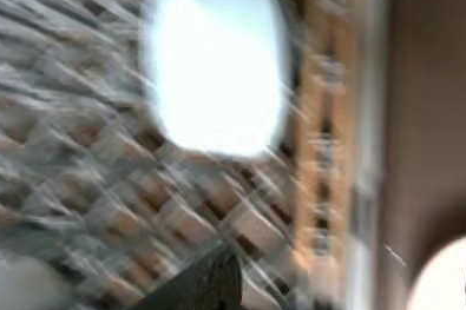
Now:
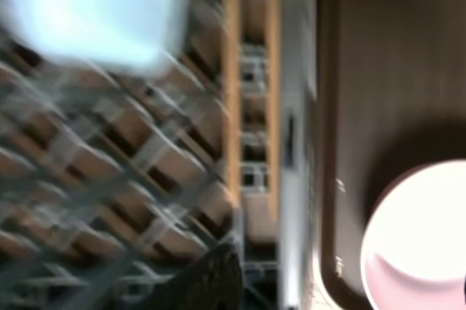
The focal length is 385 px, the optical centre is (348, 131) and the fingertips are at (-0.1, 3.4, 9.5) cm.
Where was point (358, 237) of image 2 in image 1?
[405, 298]
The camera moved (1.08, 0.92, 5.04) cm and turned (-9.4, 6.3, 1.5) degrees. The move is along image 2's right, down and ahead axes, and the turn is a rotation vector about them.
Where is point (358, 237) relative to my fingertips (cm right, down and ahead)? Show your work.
In image 1: (405, 298)
Lens distortion: too large to triangulate
Estimated depth ≈ 27.2 cm
Right of the camera = (x - centre x) × depth / focal length = (358 - 348) × 27.2 / 385 = 0.7 cm
Down from the camera = (y - centre y) × depth / focal length = (237 - 131) × 27.2 / 385 = 7.5 cm
From the fingertips = (right, down, depth) - fingertips = (0.7, 7.5, 27.2) - (-0.1, 3.4, 9.5) = (0.8, 4.1, 17.7) cm
If I closed now, would that point be between the fingertips? no
